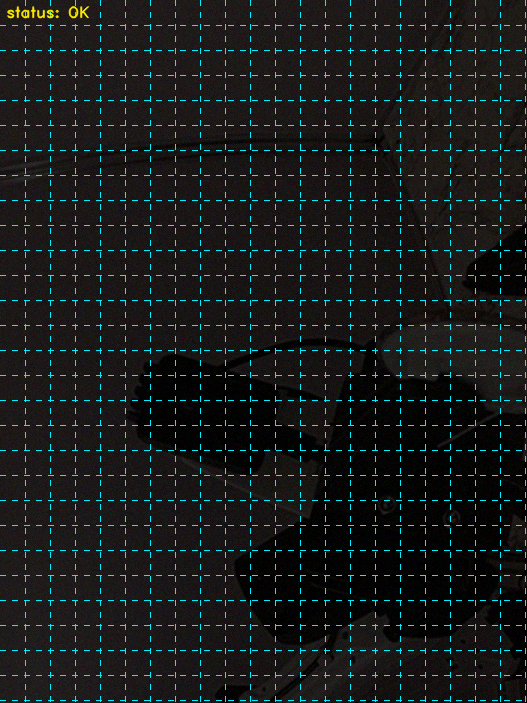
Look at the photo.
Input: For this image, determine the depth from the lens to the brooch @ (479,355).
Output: ~8.6 cm
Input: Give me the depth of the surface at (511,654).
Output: ~39.0 cm
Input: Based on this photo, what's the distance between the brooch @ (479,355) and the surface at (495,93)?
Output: ~59.1 cm
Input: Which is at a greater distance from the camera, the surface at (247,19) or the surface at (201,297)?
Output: the surface at (201,297)
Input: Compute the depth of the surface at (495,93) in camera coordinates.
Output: ~51.8 cm
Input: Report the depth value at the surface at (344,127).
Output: ~82.8 cm
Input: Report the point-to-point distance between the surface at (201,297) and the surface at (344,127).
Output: ~41.4 cm
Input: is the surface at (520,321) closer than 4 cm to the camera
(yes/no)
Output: no
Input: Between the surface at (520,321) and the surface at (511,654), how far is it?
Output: ~48.2 cm
